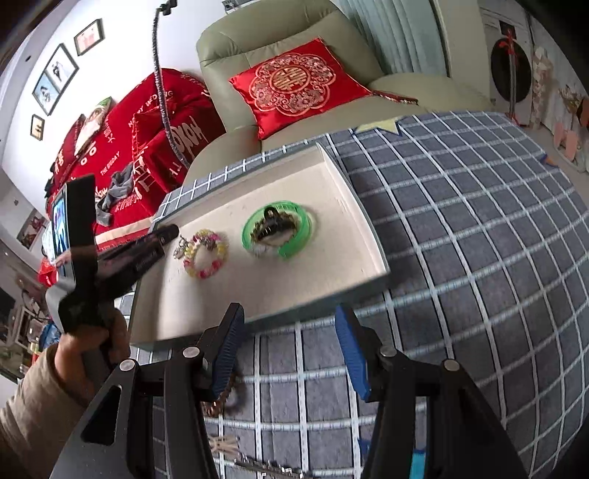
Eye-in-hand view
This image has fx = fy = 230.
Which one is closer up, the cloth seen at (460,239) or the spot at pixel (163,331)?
the cloth seen at (460,239)
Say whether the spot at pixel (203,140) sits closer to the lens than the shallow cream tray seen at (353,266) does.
no
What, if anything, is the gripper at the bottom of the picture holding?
The gripper is open and isn't holding anything.
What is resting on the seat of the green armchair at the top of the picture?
A red patterned cushion
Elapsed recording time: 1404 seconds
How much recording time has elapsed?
1404 seconds
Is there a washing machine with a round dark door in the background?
Yes, a washing machine with a round dark door is visible at the top right.
